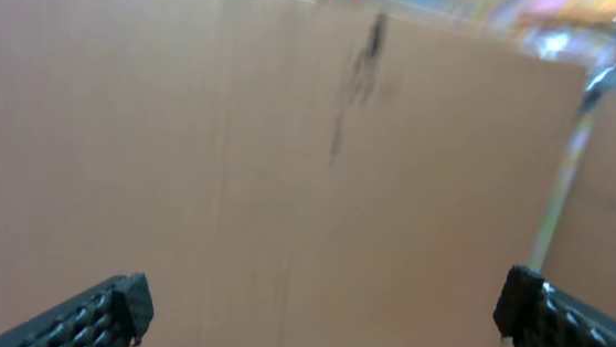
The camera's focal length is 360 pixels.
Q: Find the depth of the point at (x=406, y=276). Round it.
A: 0.73 m
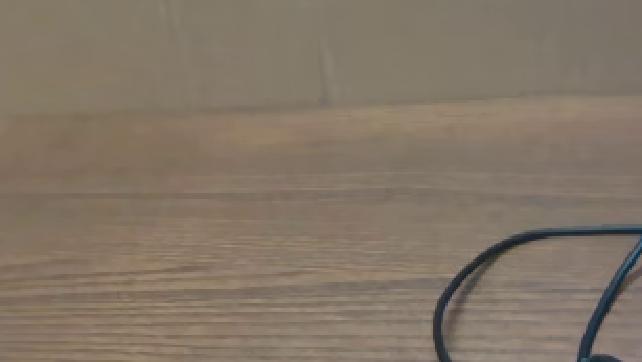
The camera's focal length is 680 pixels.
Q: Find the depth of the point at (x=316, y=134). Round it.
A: 0.60 m
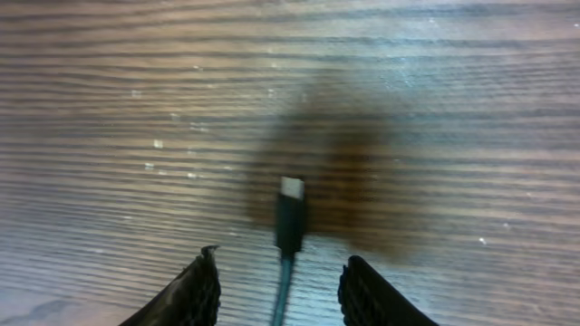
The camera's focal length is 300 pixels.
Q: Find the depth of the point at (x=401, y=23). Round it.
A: 0.10 m
